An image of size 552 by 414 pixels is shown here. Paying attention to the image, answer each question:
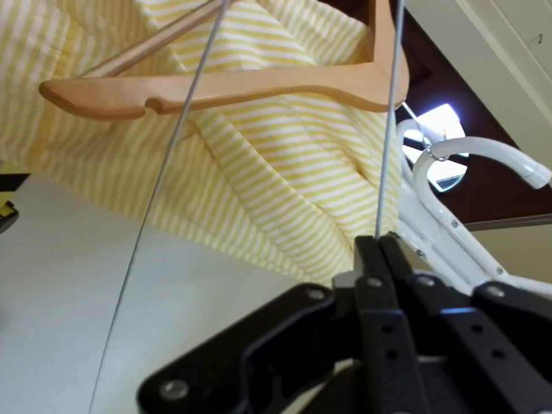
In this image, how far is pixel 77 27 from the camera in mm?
292

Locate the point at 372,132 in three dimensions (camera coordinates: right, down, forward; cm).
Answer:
(8.9, -6.9, 38.5)

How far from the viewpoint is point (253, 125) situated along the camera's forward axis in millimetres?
309

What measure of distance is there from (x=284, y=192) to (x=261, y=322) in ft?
0.682

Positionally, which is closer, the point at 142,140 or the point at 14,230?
the point at 142,140

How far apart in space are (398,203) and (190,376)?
1.221ft

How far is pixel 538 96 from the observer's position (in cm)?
98.7

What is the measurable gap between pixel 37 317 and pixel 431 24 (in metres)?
1.432

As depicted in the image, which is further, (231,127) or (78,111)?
(231,127)

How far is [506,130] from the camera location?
3.630 ft

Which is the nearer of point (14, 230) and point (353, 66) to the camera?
point (353, 66)

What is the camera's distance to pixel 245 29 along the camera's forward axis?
31.0cm

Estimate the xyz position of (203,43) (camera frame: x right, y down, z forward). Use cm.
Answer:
(-4.9, -11.0, 28.9)

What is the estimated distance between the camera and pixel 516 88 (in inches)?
39.55

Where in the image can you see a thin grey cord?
[387,144]

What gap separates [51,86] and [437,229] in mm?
380

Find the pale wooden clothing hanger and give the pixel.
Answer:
[253, 86]

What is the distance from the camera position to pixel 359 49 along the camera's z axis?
38.7 centimetres

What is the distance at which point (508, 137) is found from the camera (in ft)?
3.689

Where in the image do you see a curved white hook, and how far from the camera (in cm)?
(483,147), 34.6 cm
